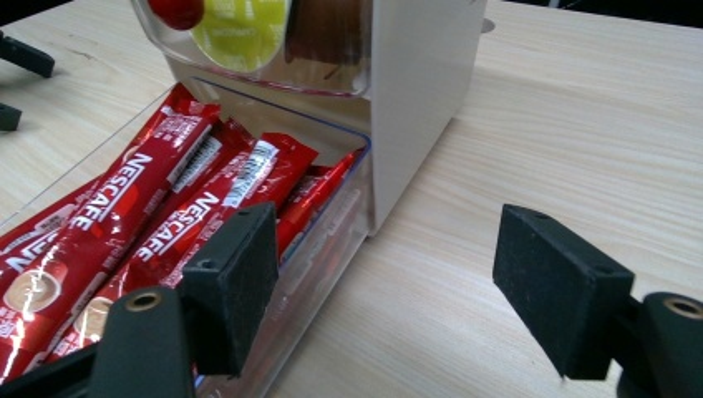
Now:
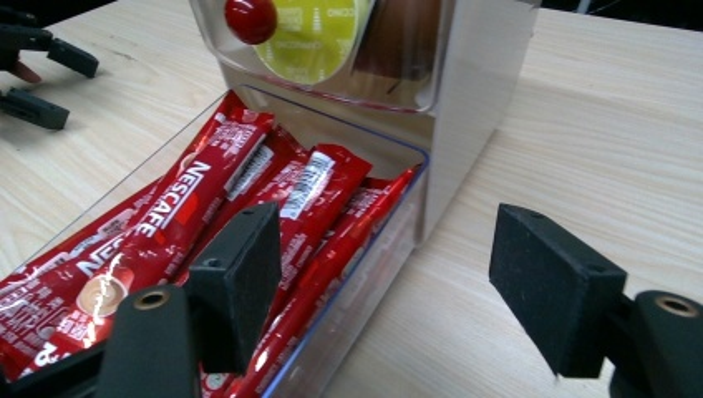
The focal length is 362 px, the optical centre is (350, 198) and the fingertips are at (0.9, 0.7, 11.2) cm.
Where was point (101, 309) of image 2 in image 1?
[31, 304]
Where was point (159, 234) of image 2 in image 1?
[96, 227]
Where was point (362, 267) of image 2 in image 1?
[307, 254]
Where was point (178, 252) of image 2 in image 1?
[117, 245]
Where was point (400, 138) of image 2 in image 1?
[342, 124]
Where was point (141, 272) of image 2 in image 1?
[76, 266]
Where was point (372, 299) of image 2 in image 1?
[323, 286]
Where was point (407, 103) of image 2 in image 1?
[345, 88]
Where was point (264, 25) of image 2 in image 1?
[190, 10]
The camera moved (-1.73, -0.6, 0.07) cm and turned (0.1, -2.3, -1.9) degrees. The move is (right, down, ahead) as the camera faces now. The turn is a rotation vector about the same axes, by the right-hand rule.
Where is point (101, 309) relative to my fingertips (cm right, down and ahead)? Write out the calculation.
In image 1: (31, 304)
Lens distortion: small
With the camera's turn undone = (31, 304) rotated by (-0.1, 2.3, 1.9) degrees = (53, 291)
Disparity in x = 53 - 101 = -48 px
Pixels from centre = 53 - 350 = -297 px
Depth = (focal length * move right - pixels from centre * move ahead) / disparity = (362 * (-1.73) - (-297) * 0.07) / (-48) = (-626.26 - (-20.79)) / (-48) = -605.47 / (-48) = 12.6 cm
Right of the camera = (x - centre x) * depth / focal length = (101 - 350) * 12.6 / 362 = -8.7 cm
Down from the camera = (y - centre y) * depth / focal length = (309 - 198) * 12.6 / 362 = 3.9 cm
Offset = (right, down, depth) - fingertips = (-8.7, 3.9, 12.6) - (0.9, 0.7, 11.2) = (-9.6, 3.2, 1.4) cm
Between the fingers? no
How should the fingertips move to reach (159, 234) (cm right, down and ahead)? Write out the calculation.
In image 1: (96, 227)
Lens distortion: small
With the camera's turn undone = (96, 227) rotated by (-0.1, 2.3, 1.9) degrees = (116, 219)
Disparity in x = 116 - 159 = -43 px
Pixels from centre = 116 - 350 = -234 px
Depth = (focal length * move right - pixels from centre * move ahead) / disparity = (362 * (-1.73) - (-234) * 0.07) / (-43) = (-626.26 - (-16.38)) / (-43) = -609.88 / (-43) = 14.2 cm
Right of the camera = (x - centre x) * depth / focal length = (159 - 350) * 14.2 / 362 = -7.5 cm
Down from the camera = (y - centre y) * depth / focal length = (234 - 198) * 14.2 / 362 = 1.4 cm
Offset = (right, down, depth) - fingertips = (-7.5, 1.4, 14.2) - (0.9, 0.7, 11.2) = (-8.4, 0.7, 3.0) cm
Between the fingers? no
